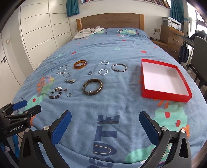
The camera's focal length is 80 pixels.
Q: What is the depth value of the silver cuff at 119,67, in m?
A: 0.350 m
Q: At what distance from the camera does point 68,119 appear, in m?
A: 0.091 m
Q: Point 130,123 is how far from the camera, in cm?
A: 18.2 cm
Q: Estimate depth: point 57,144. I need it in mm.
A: 156 mm
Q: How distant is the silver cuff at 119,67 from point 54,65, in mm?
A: 453 mm
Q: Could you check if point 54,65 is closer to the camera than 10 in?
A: no
